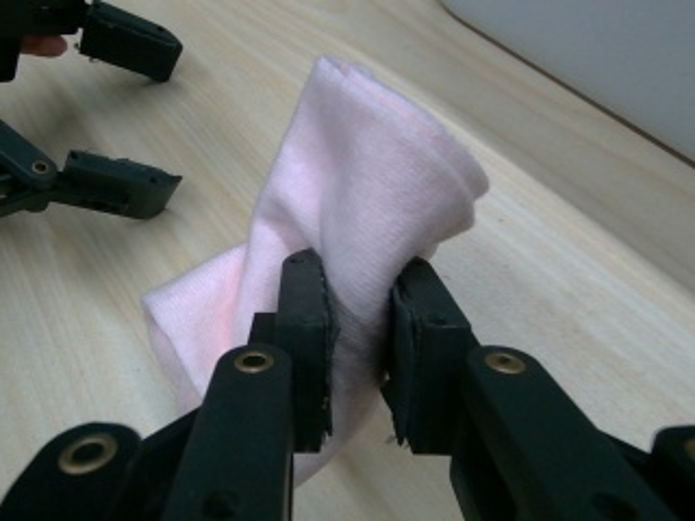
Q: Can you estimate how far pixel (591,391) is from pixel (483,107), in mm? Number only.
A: 115
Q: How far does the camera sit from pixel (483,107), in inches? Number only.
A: 7.7
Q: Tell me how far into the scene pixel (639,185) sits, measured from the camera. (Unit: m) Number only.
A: 0.174
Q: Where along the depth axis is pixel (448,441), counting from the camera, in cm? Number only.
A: 7.6
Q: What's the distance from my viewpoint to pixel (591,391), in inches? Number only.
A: 5.7
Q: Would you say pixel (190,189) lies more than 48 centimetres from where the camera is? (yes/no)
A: No
